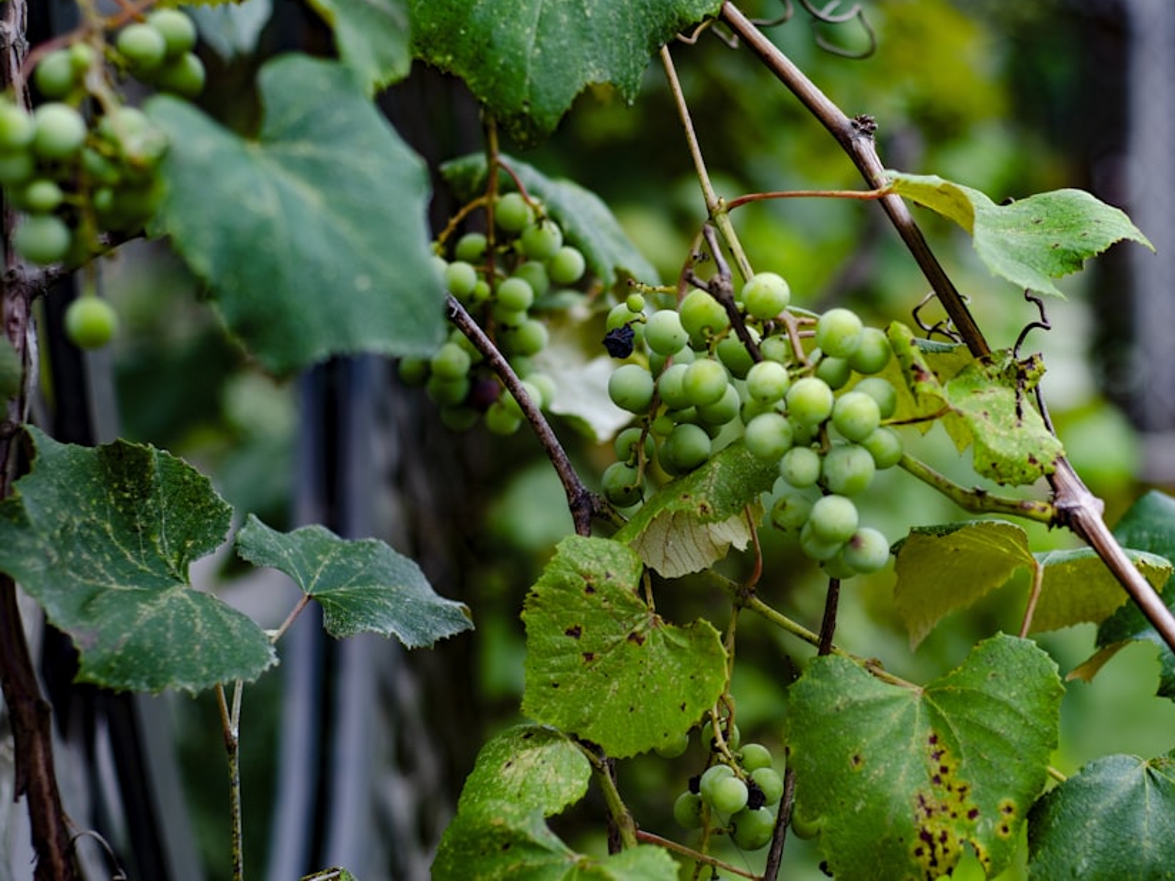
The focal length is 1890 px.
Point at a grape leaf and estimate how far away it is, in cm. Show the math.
Location: (306, 220)
Edge pixels: (172, 97), (400, 354)
Size in pixels = sqrt((400 - 172)^2 + (354 - 97)^2) = 344 px
Real size: about 8.8 cm
Depth = focal length * real size / size in pixels = 1890 * 8.8 / 344 = 48.3 cm
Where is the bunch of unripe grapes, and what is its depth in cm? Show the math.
Location: (767, 404)
Edge pixels: (607, 321), (873, 473)
Size in pixels = sqrt((873 - 607)^2 + (473 - 321)^2) = 306 px
Real size: about 9.7 cm
Depth = focal length * real size / size in pixels = 1890 * 9.7 / 306 = 59.9 cm
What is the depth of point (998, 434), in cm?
58.8
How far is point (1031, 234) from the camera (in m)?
0.613
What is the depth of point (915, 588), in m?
0.706
